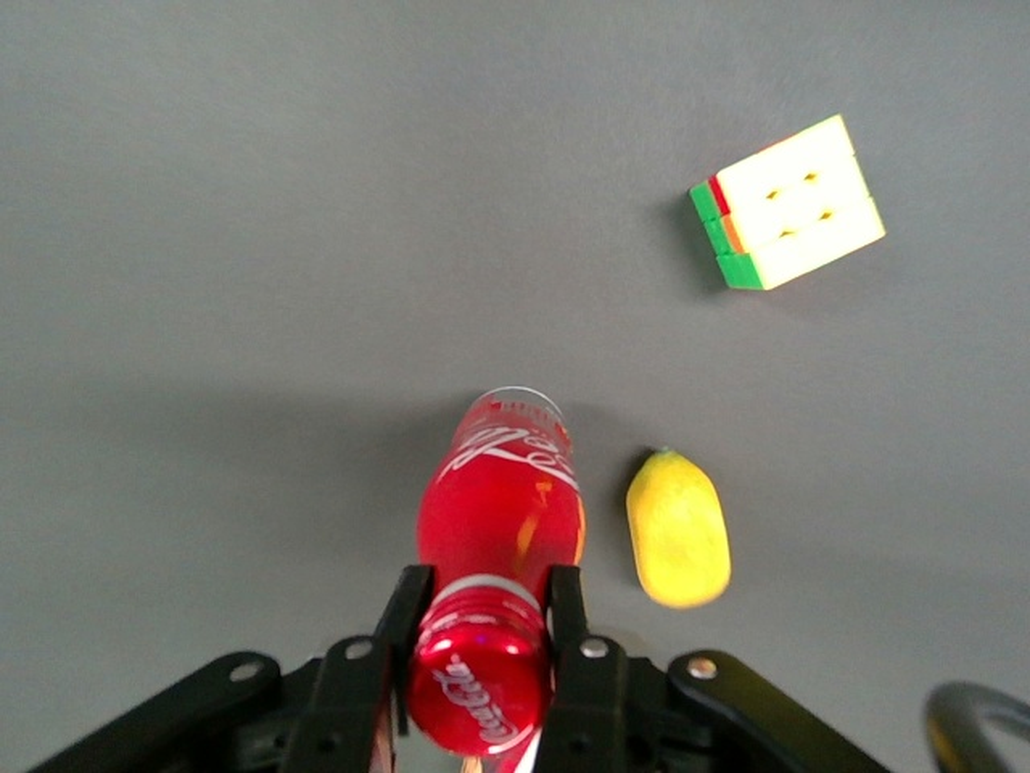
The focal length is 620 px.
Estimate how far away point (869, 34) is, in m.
0.306
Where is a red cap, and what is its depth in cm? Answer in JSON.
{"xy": [475, 688], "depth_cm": 11.2}
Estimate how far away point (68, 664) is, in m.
0.380
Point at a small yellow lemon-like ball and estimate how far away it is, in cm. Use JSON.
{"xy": [678, 527], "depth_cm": 30.7}
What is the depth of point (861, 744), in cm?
38.0
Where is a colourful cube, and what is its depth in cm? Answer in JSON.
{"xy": [787, 200], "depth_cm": 26.9}
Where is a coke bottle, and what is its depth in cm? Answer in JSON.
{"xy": [502, 512], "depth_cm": 16.4}
